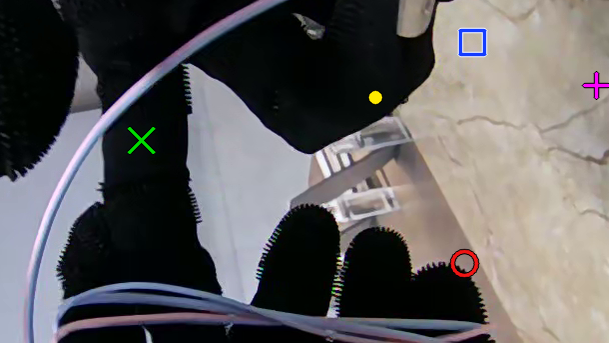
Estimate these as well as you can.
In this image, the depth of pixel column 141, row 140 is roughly 124 mm.
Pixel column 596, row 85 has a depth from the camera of 298 mm.
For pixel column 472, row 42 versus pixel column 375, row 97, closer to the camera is pixel column 375, row 97.
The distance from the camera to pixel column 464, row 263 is 529 mm.
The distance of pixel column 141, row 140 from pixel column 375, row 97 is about 54 mm.
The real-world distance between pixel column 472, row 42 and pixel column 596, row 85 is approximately 134 mm.
